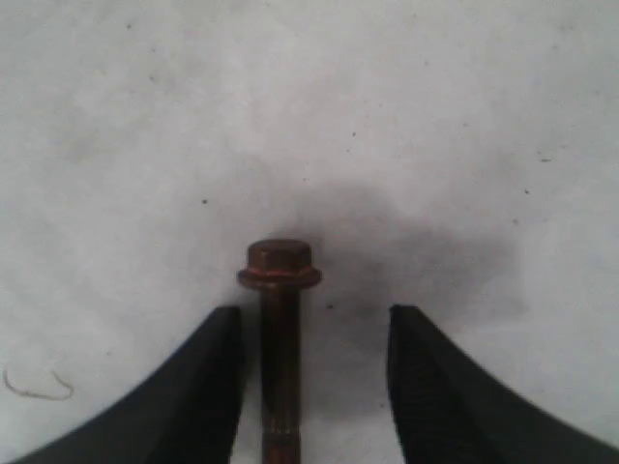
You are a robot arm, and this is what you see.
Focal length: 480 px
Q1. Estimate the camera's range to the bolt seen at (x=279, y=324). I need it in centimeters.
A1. Approximately 11.3 centimeters.

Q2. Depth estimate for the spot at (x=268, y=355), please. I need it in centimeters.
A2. Approximately 11.5 centimeters.

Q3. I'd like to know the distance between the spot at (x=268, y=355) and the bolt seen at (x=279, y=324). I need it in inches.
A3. Approximately 0.3 inches.

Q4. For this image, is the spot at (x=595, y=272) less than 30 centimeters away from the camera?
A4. Yep.

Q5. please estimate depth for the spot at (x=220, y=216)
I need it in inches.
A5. Approximately 4.7 inches.

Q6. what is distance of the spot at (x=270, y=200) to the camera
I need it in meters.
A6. Approximately 0.123 meters.

